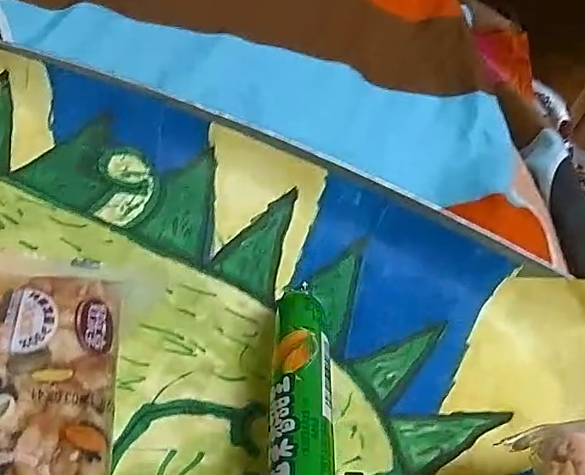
Tell me how far into the scene the spot at (458, 86) sits, measured from the camera. Use cm. Roughly is fine. Number only.
=> 37
Find the depth of the spot at (246, 11). Use cm. Roughly is fine. Number only.
=> 32
Find which of the spot at (557, 74) and the spot at (357, 276) lies farther from the camera.
=> spot at (557, 74)
